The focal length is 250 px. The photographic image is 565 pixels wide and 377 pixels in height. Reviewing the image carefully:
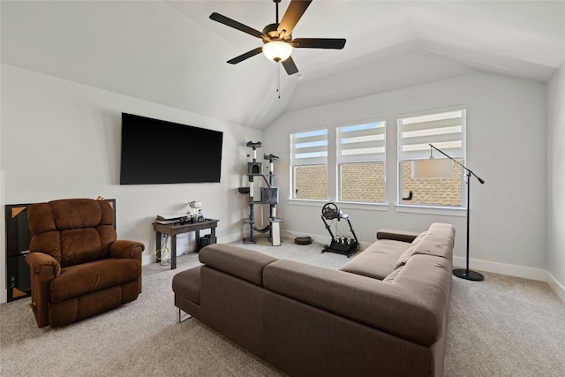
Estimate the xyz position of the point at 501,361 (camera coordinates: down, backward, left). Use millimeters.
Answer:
(1258, -1812, -1595)

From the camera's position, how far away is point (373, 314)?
1.14m

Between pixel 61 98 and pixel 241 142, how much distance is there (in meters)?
3.08

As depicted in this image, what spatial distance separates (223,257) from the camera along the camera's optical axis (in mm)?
1783

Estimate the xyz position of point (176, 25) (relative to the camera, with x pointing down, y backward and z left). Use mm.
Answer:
(-2023, -3086, 1318)

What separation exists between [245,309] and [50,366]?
1.45m

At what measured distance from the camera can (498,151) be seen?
352 cm

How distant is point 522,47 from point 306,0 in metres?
2.38

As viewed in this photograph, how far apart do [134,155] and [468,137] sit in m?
5.00

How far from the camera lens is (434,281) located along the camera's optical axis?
1.30m

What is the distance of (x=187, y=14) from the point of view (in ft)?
9.88

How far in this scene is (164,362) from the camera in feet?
5.82

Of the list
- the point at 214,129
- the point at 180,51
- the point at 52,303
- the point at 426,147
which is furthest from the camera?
the point at 214,129

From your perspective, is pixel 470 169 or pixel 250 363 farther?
pixel 470 169

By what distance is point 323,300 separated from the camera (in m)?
1.29

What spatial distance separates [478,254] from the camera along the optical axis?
3678 mm

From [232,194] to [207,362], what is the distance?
12.6ft

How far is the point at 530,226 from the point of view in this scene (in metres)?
3.34

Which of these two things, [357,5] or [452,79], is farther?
[452,79]

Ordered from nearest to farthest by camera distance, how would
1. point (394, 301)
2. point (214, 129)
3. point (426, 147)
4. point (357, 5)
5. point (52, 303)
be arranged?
point (394, 301) → point (52, 303) → point (357, 5) → point (426, 147) → point (214, 129)

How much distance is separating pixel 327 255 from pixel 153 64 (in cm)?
400

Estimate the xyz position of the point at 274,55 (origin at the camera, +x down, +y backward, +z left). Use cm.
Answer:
(-128, -239, 8)

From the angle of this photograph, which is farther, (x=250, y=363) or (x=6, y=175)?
(x=6, y=175)
